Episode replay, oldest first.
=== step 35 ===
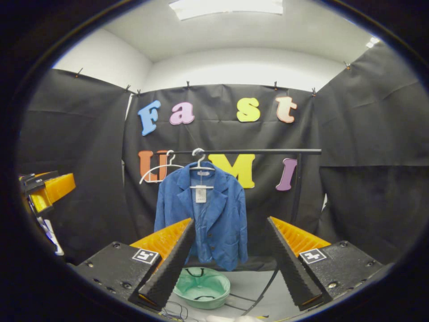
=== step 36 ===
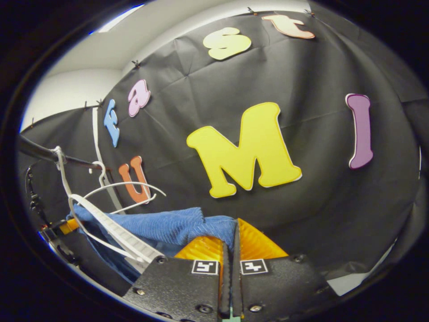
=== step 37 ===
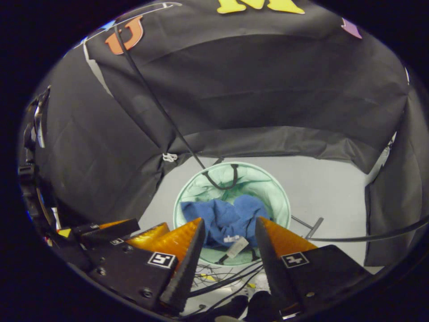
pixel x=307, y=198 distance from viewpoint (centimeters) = 64
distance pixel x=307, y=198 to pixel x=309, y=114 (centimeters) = 54
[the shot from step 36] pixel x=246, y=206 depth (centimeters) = 51
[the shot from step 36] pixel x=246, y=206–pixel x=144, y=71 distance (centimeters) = 103
